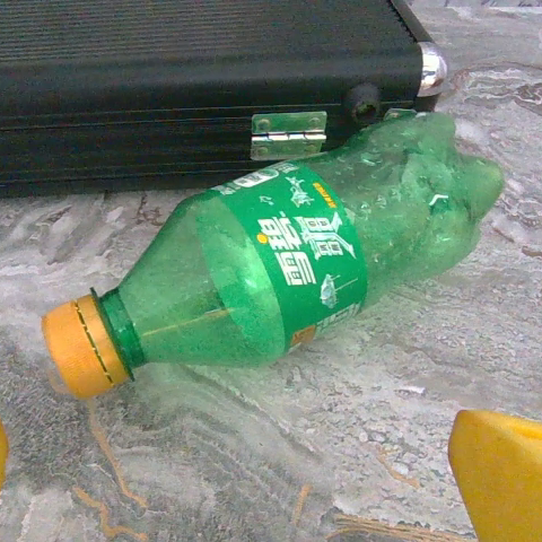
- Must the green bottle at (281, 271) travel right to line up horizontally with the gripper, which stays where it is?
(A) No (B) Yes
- A
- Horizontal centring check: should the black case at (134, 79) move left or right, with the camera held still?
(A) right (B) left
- A
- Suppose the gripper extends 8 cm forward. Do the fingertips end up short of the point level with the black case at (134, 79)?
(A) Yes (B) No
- A
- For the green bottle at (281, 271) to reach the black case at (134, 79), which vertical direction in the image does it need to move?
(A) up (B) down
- A
